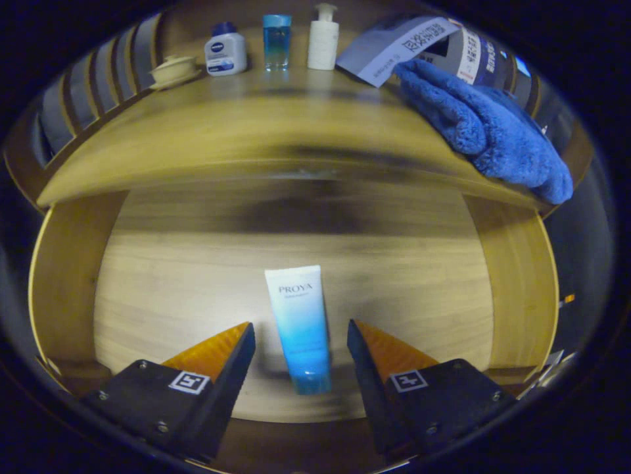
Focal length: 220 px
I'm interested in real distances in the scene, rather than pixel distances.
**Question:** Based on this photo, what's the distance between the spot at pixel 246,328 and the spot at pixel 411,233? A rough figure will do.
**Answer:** As the crow flies, the spot at pixel 246,328 to the spot at pixel 411,233 is 21 centimetres.

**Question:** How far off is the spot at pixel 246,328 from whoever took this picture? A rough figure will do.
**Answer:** The camera is separated from the spot at pixel 246,328 by 13 centimetres.

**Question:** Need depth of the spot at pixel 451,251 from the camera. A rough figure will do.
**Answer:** The spot at pixel 451,251 has a depth from the camera of 23 centimetres.

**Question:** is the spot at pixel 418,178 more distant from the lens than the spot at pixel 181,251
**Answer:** no

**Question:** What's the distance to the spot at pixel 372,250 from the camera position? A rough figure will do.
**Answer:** The camera is separated from the spot at pixel 372,250 by 22 centimetres.

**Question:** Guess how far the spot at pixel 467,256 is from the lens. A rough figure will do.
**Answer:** The spot at pixel 467,256 appears at a camera distance of 23 centimetres.

